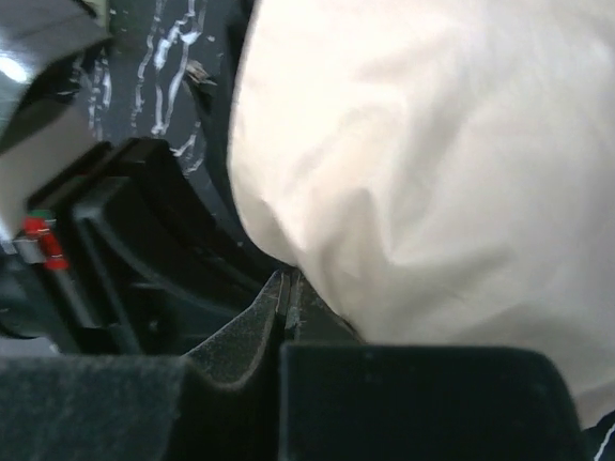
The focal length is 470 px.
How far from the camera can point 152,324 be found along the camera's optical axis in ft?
0.60

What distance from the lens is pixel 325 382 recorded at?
3.3 cm

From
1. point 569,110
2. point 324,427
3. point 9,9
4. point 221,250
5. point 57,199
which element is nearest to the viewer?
point 324,427

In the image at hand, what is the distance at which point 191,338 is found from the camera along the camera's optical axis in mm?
193

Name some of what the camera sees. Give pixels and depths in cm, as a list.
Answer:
- tan fabric (503, 178): 10.6 cm

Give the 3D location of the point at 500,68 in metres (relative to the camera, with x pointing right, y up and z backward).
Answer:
(0.045, 0.038, -0.107)

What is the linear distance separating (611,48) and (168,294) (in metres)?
0.16

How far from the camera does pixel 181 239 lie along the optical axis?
0.602ft

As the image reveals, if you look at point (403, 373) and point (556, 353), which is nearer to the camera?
point (403, 373)

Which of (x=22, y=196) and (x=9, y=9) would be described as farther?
(x=22, y=196)

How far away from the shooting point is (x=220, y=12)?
0.842ft

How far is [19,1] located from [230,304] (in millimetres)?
119

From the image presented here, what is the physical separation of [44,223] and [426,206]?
0.383ft

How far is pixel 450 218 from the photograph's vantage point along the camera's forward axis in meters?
0.11

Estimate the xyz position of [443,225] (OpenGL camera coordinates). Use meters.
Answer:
(0.032, 0.001, -0.110)

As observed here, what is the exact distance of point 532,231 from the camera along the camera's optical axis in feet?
0.34

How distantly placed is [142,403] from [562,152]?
10.3 centimetres

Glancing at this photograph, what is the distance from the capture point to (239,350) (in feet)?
0.27
